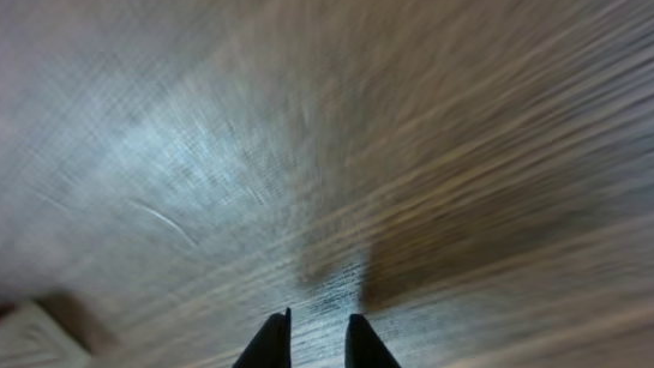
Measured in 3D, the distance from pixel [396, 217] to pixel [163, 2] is 6.8 centimeters.
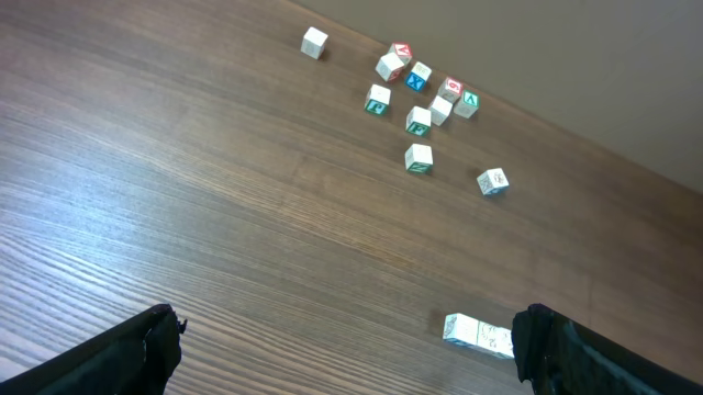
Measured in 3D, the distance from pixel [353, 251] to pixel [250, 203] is 14.2 centimeters.
